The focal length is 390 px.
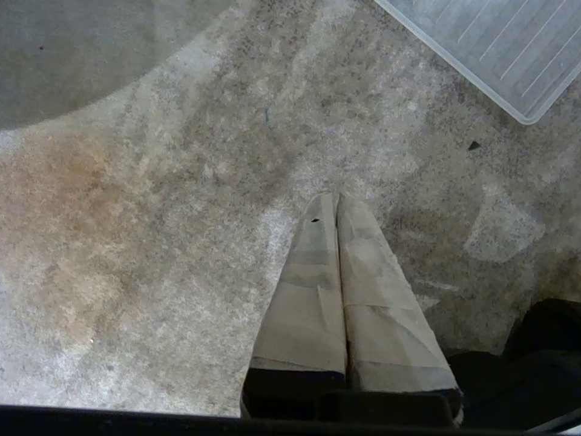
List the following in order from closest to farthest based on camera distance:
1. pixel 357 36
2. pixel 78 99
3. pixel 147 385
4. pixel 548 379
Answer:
1. pixel 548 379
2. pixel 357 36
3. pixel 78 99
4. pixel 147 385

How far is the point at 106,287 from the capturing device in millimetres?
528

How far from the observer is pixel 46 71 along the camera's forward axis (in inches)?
18.40

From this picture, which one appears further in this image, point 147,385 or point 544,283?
point 147,385

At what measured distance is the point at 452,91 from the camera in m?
0.453

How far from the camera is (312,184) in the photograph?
485mm

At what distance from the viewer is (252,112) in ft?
1.537

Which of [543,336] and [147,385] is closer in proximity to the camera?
[543,336]

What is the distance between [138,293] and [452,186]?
431 millimetres

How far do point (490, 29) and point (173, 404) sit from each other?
0.638 metres

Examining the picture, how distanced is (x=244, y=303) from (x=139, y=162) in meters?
0.225

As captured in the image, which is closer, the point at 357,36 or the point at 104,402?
the point at 357,36

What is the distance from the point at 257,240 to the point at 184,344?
18.5cm

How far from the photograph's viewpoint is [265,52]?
0.452 metres

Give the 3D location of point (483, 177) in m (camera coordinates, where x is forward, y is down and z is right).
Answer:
(0.474, -0.050, 0.237)

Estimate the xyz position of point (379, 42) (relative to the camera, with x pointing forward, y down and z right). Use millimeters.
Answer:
(444, -199, 102)

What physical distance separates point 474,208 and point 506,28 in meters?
0.206

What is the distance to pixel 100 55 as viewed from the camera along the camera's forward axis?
46.0 cm

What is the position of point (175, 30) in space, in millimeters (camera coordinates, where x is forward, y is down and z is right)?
(451, -214, -131)

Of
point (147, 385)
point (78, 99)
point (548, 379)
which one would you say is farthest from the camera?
point (147, 385)

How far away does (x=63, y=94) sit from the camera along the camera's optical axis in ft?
1.549

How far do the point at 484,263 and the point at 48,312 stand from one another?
591 mm

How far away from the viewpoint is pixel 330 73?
0.454 meters
